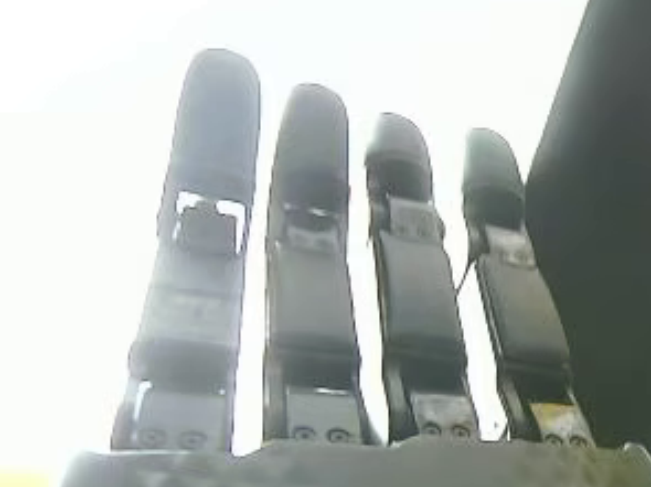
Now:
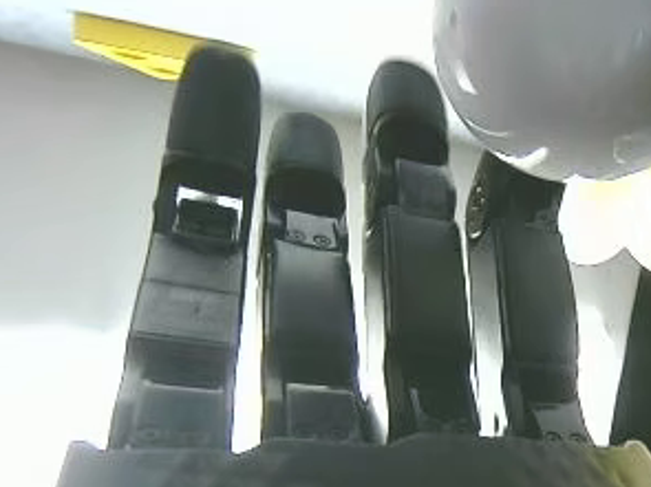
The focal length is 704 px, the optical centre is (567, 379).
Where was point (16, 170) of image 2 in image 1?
out of view
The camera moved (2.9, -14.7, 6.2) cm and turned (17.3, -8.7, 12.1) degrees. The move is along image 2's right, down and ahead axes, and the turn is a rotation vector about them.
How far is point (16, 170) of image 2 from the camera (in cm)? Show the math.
Same point in image 1: out of view, so can't triangulate
Depth ≈ 26.8 cm
